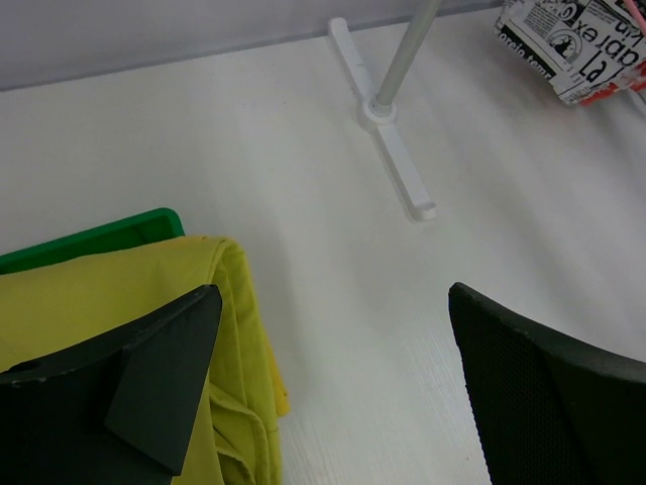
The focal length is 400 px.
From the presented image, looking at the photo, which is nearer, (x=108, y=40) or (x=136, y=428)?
(x=136, y=428)

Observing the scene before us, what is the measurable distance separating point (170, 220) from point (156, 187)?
0.10 m

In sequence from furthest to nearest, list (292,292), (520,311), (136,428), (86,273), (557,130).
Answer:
(557,130) > (520,311) > (292,292) > (86,273) > (136,428)

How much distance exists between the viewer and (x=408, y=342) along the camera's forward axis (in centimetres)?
50.9

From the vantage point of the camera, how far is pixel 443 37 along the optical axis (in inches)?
27.54

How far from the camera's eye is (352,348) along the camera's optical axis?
49.6 centimetres

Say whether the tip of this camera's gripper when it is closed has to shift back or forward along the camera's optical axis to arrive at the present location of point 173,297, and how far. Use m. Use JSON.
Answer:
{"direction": "forward", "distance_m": 0.158}

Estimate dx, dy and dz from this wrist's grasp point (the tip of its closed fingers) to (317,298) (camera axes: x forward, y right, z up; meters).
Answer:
(0.361, -0.015, -0.052)

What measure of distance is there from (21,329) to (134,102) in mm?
366

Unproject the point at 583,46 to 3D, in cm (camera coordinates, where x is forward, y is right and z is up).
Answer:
(52.9, 34.7, 26.6)

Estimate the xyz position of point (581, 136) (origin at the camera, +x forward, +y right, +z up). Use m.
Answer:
(0.670, 0.436, 0.182)

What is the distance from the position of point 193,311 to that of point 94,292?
25.3 cm

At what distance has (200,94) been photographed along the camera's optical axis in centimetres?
58.6

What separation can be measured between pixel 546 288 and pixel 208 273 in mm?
484

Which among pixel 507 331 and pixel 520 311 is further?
pixel 520 311

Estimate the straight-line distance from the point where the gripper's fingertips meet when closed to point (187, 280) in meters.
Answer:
0.19

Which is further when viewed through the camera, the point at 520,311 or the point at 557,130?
the point at 557,130

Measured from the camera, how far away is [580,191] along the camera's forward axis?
631 millimetres

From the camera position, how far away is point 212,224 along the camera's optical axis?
52.2 centimetres

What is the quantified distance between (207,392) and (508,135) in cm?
59.9

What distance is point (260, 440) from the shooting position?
0.34 m

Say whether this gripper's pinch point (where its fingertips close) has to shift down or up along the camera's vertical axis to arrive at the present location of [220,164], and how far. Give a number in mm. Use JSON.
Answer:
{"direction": "up", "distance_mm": 130}

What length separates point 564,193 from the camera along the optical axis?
0.62 meters

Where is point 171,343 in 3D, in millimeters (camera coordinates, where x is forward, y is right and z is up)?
(107, -43, -27)

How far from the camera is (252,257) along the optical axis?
51.6 cm

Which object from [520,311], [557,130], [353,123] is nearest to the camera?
[520,311]
